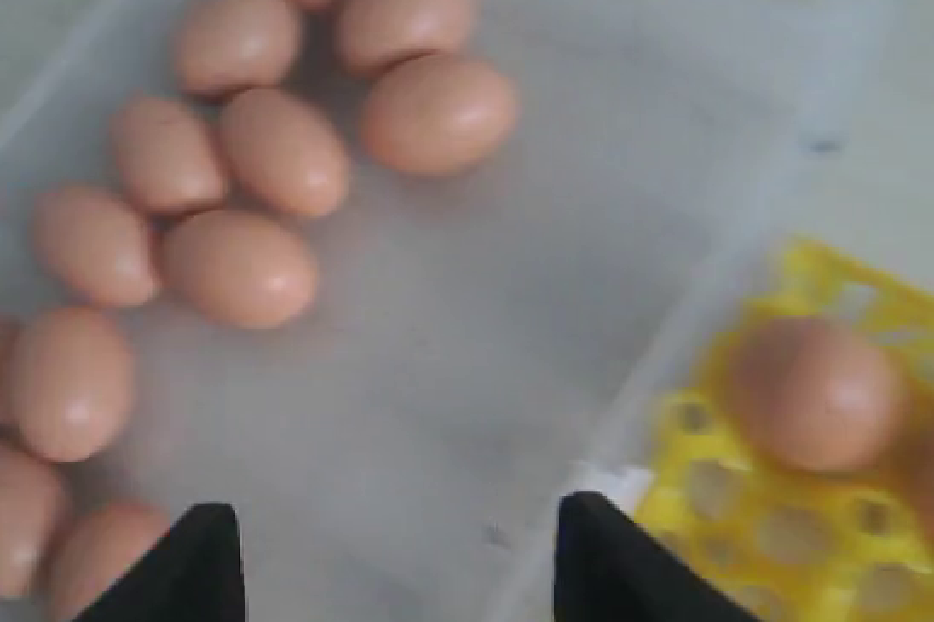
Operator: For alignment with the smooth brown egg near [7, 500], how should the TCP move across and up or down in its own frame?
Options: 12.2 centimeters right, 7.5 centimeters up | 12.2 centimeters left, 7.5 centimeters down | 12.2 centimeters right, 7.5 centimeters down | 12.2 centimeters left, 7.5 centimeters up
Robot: 12.2 centimeters left, 7.5 centimeters down
